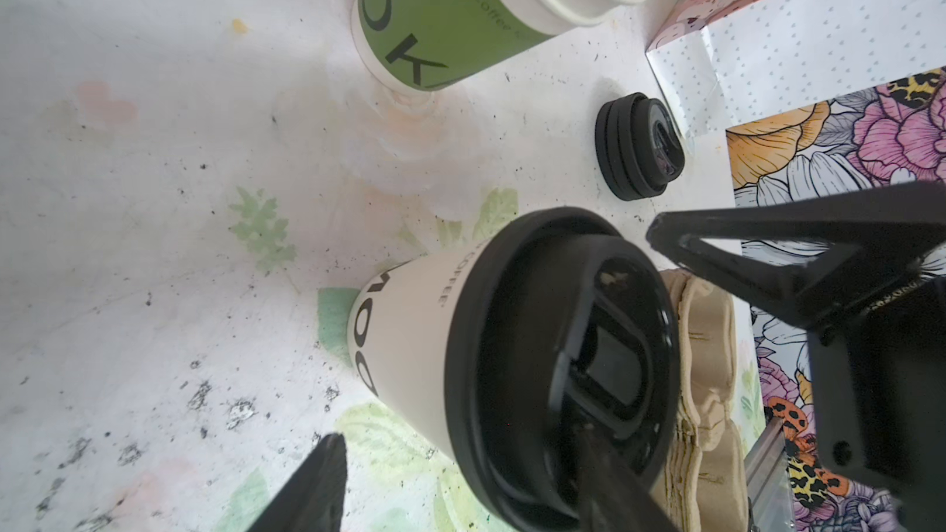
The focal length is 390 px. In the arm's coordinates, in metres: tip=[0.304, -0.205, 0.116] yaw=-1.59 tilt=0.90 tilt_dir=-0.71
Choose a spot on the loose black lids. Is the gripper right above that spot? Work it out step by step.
Loose black lids: at (639, 145)
Spot straight below the gripper: (460, 459)
Gap right in the image: about 0.251 m
Gap up in the image: about 0.159 m
Image right, in the arm's axes = (cos(yaw), sin(yaw)) = (cos(-1.59), sin(-1.59)) = (-0.019, -1.000)
Image up, in the arm's axes = (-sin(yaw), cos(yaw)) = (1.000, -0.019)
Move = gap right * image right + gap up * image up = 0.251 * (-0.019, -1.000) + 0.159 * (1.000, -0.019) = (0.154, -0.254) m
New position = tip + move = (0.304, -0.205) + (0.154, -0.254) = (0.458, -0.459) m
Length of the move = sqrt(0.154^2 + (-0.254)^2) = 0.297 m
Lined up (within 0.02 m)? 0.297 >= 0.02, so no
